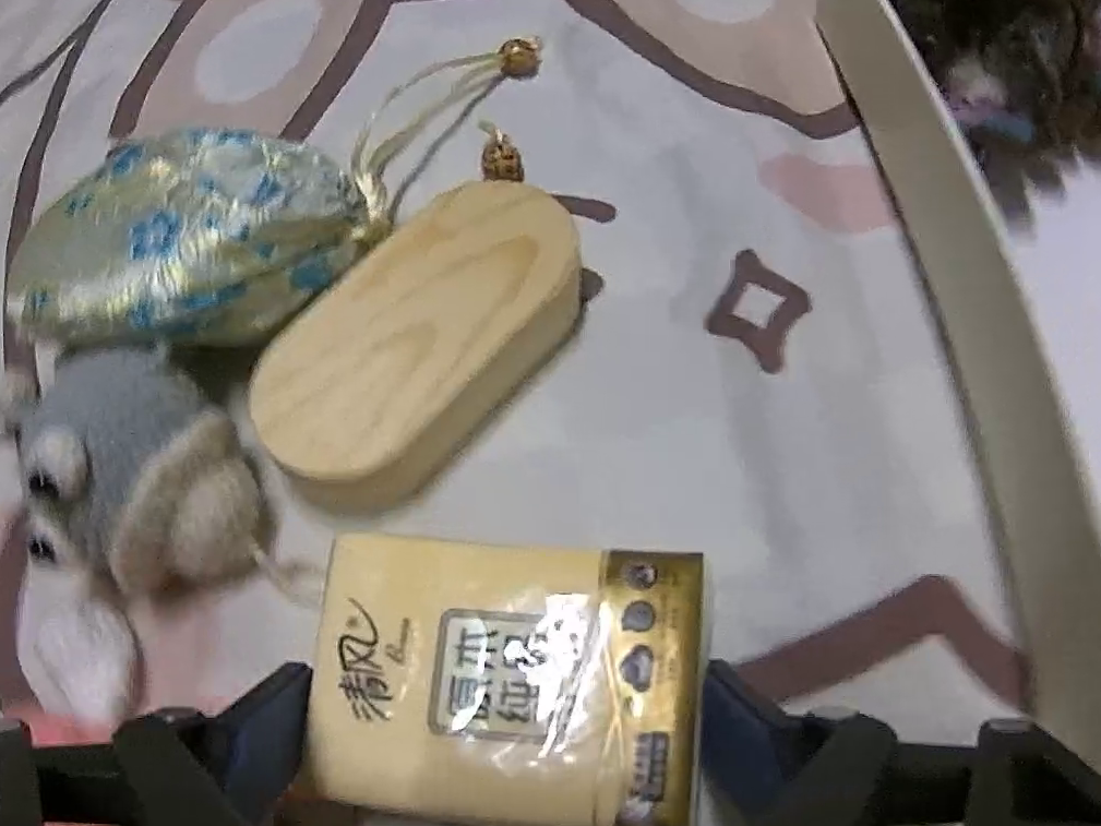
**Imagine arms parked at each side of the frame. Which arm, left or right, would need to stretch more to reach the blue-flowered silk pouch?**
right

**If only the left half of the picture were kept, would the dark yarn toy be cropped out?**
yes

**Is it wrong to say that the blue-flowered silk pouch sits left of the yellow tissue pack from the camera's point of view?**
no

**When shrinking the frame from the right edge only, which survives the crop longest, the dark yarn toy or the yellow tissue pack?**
the yellow tissue pack

